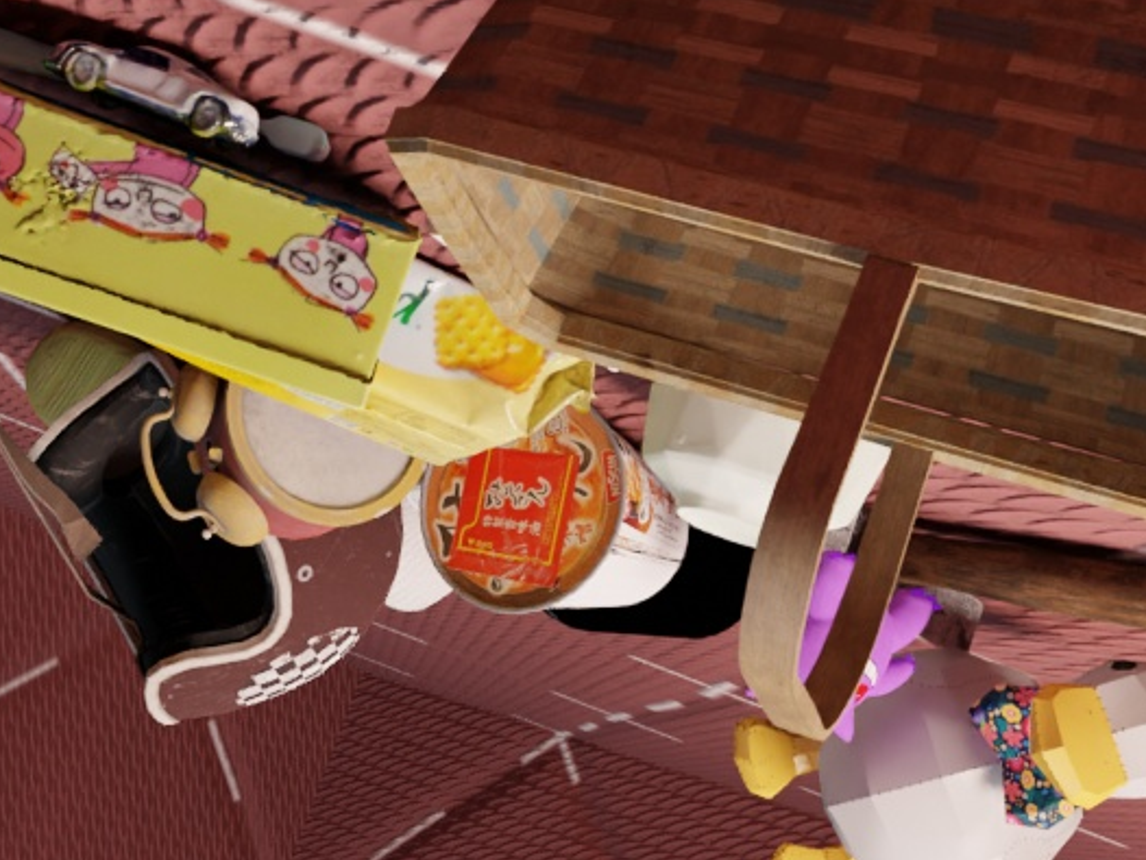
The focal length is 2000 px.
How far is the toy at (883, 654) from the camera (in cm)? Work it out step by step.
Endpoints: (911, 587), (846, 740)
Real span ≈ 8.5 cm
Span in pixels = √((911 − 846)² + (740 − 587)²) = 166 px
Depth = focal length × real span / span in pixels = 2000 × 8.5 / 166 = 102.4 cm
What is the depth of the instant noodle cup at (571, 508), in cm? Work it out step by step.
Endpoints: (421, 528), (689, 528)
Real span ≈ 14.8 cm
Span in pixels = 689 − 421 = 268 px
Depth = focal length × real span / span in pixels = 2000 × 14.8 / 268 = 110.4 cm
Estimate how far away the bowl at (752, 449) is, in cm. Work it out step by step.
Endpoints: (641, 442), (863, 506)
Real span ≈ 10.9 cm
Span in pixels = √((863 − 641)² + (506 − 442)²) = 231 px
Depth = focal length × real span / span in pixels = 2000 × 10.9 / 231 = 94.4 cm
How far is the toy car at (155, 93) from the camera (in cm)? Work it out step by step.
Endpoints: (54, 47), (262, 127)
Real span ≈ 8.6 cm
Span in pixels = √((262 − 54)² + (127 − 47)²) = 223 px
Depth = focal length × real span / span in pixels = 2000 × 8.6 / 223 = 77.1 cm
